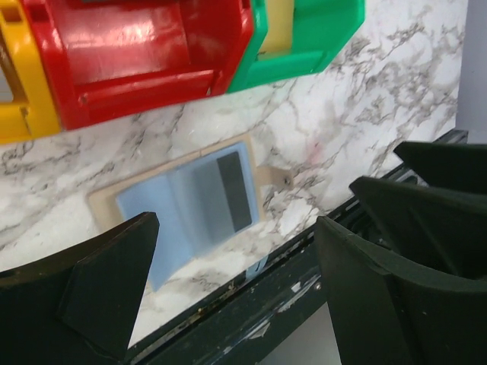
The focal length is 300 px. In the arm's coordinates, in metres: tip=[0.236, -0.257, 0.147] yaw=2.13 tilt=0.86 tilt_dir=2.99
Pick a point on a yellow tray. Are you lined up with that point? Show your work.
Yellow tray: at (27, 117)
Where the gripper would land if lowered straight down: (144, 176)
Gap right in the image ≈ -0.074 m
Gap up in the image ≈ 0.053 m
Image right, in the arm's axes = (cos(yaw), sin(yaw)) = (cos(2.13), sin(2.13)) = (-0.531, 0.848)
Image up, in the arm's axes = (-sin(yaw), cos(yaw)) = (-0.848, -0.531)
Move = gap right · image right + gap up · image up = -0.074 · (-0.531, 0.848) + 0.053 · (-0.848, -0.531) = (-0.006, -0.091) m
Goal = tip + move = (0.236, -0.257) + (-0.006, -0.091) = (0.230, -0.348) m
Length of the move = √((-0.006)² + (-0.091)²) = 0.091 m
Lined up (within 0.02 m)? 0.091 ≥ 0.02, so no
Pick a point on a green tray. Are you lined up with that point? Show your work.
Green tray: at (325, 23)
Where the gripper would land if lowered straight down: (144, 176)
Gap right in the image ≈ 0.161 m
Gap up in the image ≈ 0.131 m
Image right, in the arm's axes = (cos(yaw), sin(yaw)) = (cos(2.13), sin(2.13)) = (-0.531, 0.848)
Image up, in the arm's axes = (-sin(yaw), cos(yaw)) = (-0.848, -0.531)
Move = gap right · image right + gap up · image up = 0.161 · (-0.531, 0.848) + 0.131 · (-0.848, -0.531) = (-0.197, 0.067) m
Goal = tip + move = (0.236, -0.257) + (-0.197, 0.067) = (0.039, -0.190) m
Length of the move = √((-0.197)² + 0.067²) = 0.208 m
Lined up (within 0.02 m)? 0.208 ≥ 0.02, so no
